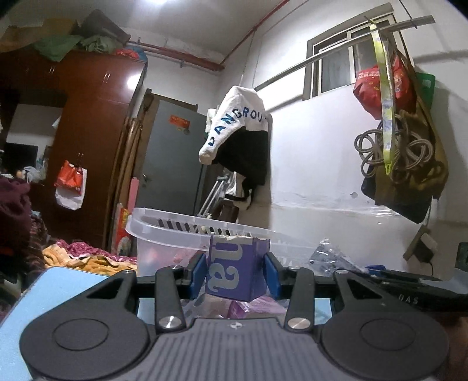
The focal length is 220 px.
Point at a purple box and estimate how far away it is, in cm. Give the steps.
Pixel: (234, 275)
Edges: (234, 299), (240, 236)
Span in the image = √((240 - 234)² + (299 - 236)²) = 63 px
Physical span ≈ 4.3 cm
Depth = focal length × physical span / span in the image = 220 × 4.3 / 63 = 15.0 cm
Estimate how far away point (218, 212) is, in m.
1.94
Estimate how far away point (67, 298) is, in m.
0.21
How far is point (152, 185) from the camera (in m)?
2.54
